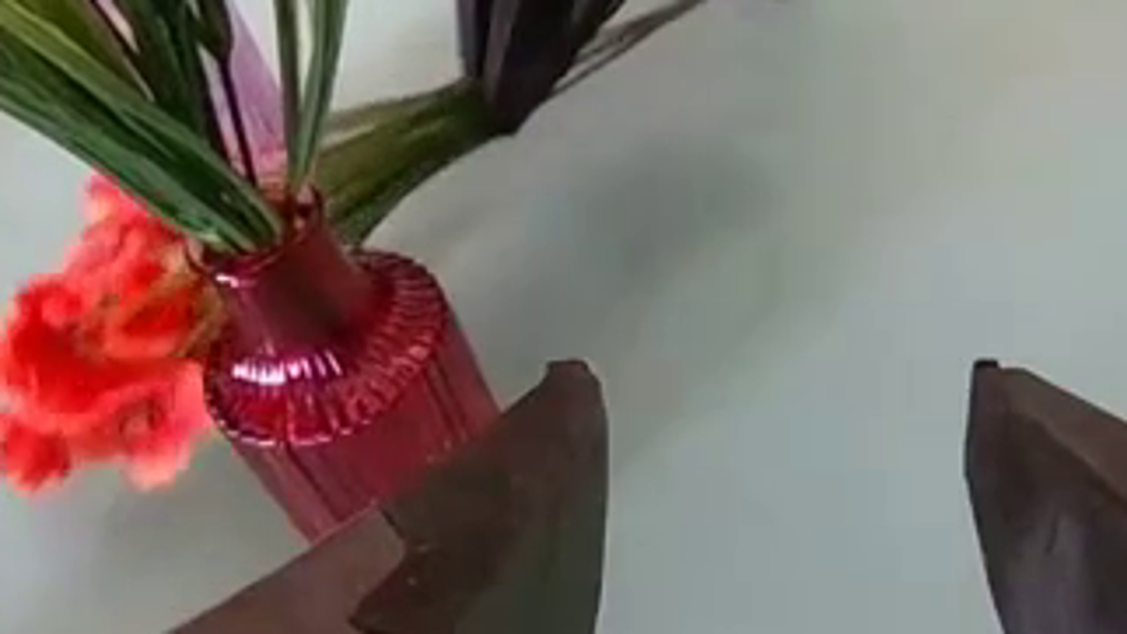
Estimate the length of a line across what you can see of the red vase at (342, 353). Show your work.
True size ≈ 5.7 cm
Opposite edges: (223, 425), (442, 293)
Size in pixels = sqrt((442 - 223)^2 + (425 - 293)^2) = 256 px
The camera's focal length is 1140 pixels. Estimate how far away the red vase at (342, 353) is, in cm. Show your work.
Depth = focal length * true size / size in pixels = 1140 * 5.7 / 256 = 25.4 cm
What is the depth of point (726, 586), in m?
0.294
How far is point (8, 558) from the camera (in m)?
0.336
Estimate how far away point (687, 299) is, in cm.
36.7
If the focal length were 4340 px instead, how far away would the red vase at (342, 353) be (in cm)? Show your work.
Depth = focal length * true size / size in pixels = 4340 * 5.7 / 256 = 96.6 cm
